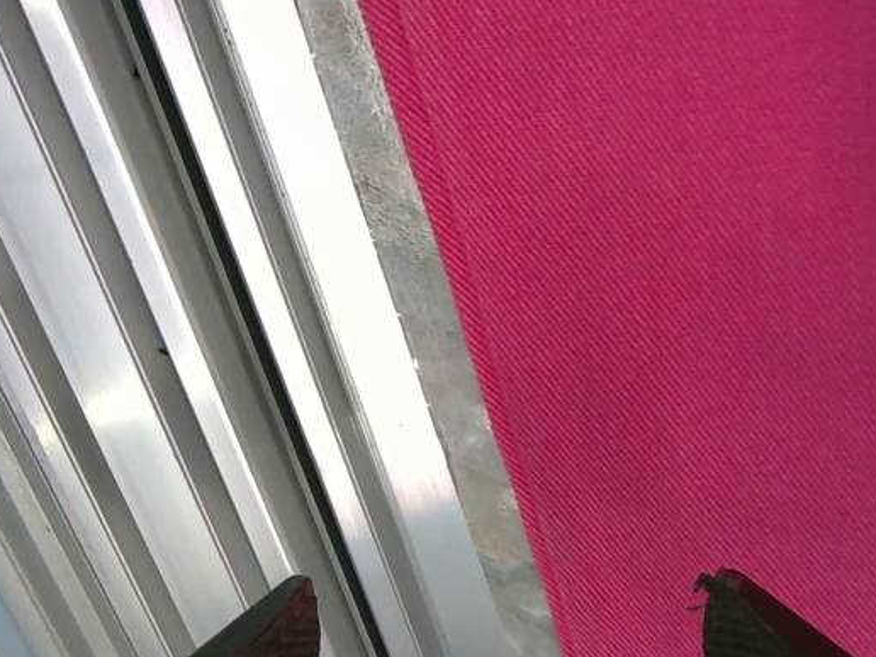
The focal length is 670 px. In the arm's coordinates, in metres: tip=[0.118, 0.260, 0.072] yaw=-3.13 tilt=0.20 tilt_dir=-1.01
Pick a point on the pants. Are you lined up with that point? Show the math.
Pants: pixel (764, 262)
Going straight down, the gripper lands at: (538, 439)
Offset right in the image: about 0.047 m
Offset up in the image: about 0.041 m
Image right, in the arm's axes = (cos(yaw), sin(yaw)) = (cos(-3.13), sin(-3.13)) = (-1.000, -0.012)
Image up, in the arm's axes = (-sin(yaw), cos(yaw)) = (0.012, -1.000)
Move = offset right * image right + offset up * image up = 0.047 * (-1.000, -0.012) + 0.041 * (0.012, -1.000) = (-0.047, -0.042) m
Goal = tip + move = (0.118, 0.260) + (-0.047, -0.042) = (0.071, 0.218) m
Length of the move = sqrt((-0.047)^2 + (-0.042)^2) = 0.063 m
Lined up (within 0.02 m)? 0.063 >= 0.02, so no
